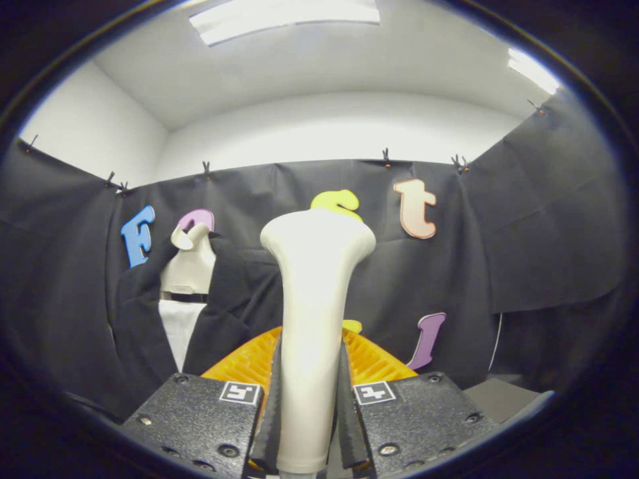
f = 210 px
What's the straight distance from the mannequin torso at (190, 263) over to the white shirt at (179, 332)?
129mm.
In the actual world, the black jacket at (226, 299) is how far from the spot at pixel (219, 294)?
13mm.
Pick the nearer of the white shirt at (179, 332) and the mannequin torso at (190, 263).
The white shirt.
How far does the spot at pixel (257, 301) lie from the point of view of this shot?
271mm.
